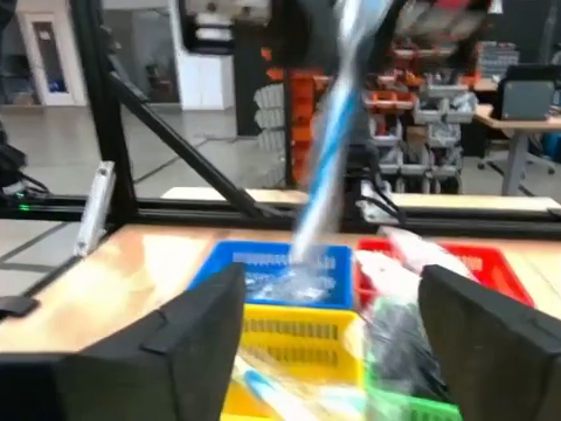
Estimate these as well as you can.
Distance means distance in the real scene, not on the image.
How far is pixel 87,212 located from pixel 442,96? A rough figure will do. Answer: approx. 1.8 metres
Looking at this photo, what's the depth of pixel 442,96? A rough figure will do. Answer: approx. 1.9 metres
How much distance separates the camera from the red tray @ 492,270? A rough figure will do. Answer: approx. 0.4 metres
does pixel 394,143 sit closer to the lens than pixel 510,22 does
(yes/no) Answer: yes
